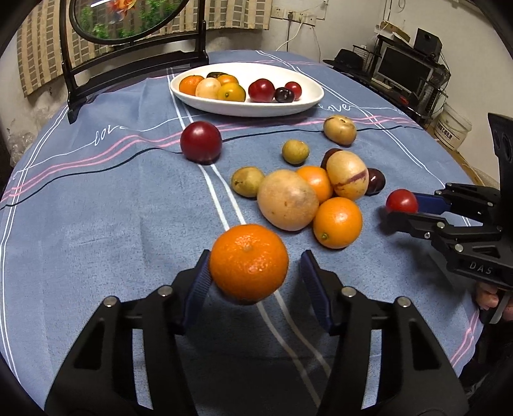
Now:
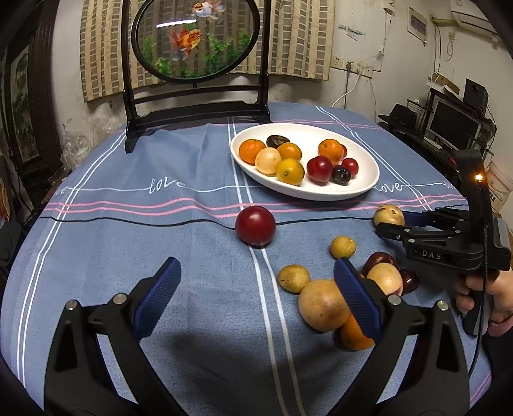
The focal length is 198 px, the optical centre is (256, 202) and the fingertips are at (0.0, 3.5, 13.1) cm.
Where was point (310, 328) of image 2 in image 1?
[278, 229]
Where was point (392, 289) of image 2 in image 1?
[358, 170]
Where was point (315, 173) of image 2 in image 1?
[257, 95]
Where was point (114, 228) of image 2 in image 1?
[64, 184]
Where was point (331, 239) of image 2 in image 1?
[281, 146]
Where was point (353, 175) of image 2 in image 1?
[297, 95]
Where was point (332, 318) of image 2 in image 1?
[299, 205]
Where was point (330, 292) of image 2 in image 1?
[289, 176]
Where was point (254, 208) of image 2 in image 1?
[198, 123]
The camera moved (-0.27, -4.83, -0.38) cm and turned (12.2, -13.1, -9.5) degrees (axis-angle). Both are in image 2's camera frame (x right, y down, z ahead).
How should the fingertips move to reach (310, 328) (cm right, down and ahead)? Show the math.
Same point in image 1: (278, 229)
Lens distortion: too large to triangulate
Depth by eye: about 13.6 cm
Right of the camera: about 4.5 cm
Down from the camera: about 10.5 cm
Offset = (right, down, depth) - fingertips = (4.5, 10.5, 13.6) - (0.0, 3.5, 13.1) = (4.5, 7.0, 0.5) cm
Between the fingers? no
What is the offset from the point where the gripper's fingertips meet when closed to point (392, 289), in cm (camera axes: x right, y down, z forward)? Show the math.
Same point in image 1: (358, 170)
Lens distortion: too large to triangulate
Depth by eye: about 11.1 cm
Right of the camera: about 10.2 cm
Down from the camera: about 6.6 cm
Offset = (right, down, depth) - fingertips = (10.2, 6.6, 11.1) - (0.0, 3.5, 13.1) = (10.2, 3.1, -2.0) cm
Between the fingers? no
